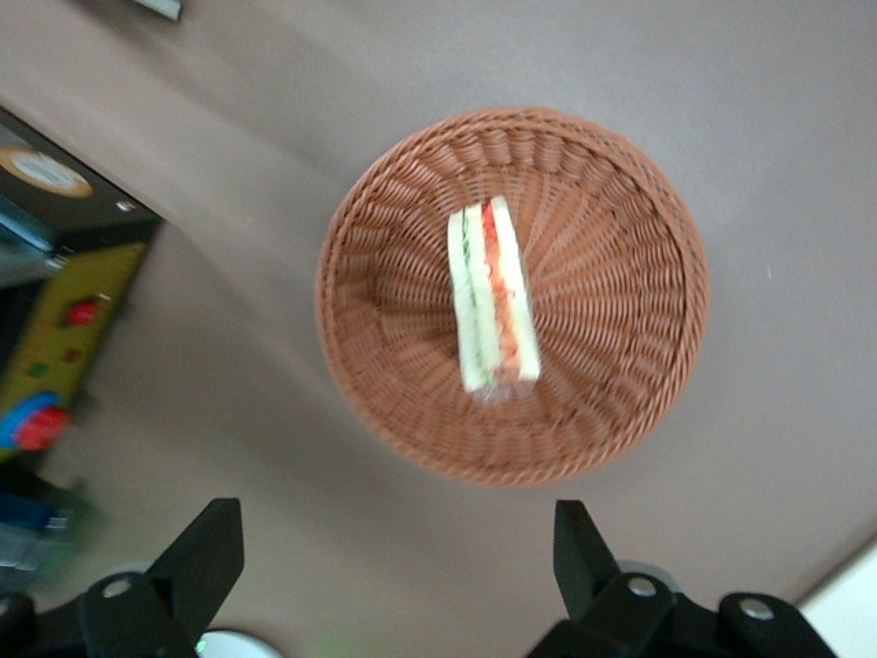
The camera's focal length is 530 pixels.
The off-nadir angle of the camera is 18 degrees.
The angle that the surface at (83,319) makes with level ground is 90 degrees.
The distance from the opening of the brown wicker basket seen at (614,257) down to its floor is 39 millimetres.
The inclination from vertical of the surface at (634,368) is 31 degrees.
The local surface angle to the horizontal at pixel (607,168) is 63 degrees.
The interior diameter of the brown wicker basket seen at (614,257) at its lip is 274 millimetres.
